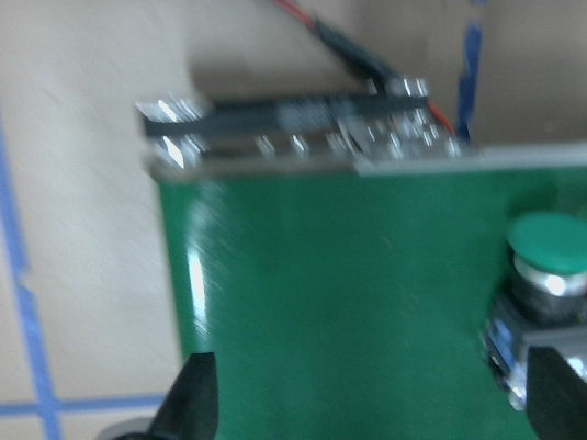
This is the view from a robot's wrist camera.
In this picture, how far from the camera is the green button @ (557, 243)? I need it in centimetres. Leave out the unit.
21.2
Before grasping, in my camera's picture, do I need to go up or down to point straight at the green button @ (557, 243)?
up
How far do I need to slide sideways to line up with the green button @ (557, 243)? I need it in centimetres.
right 8.3
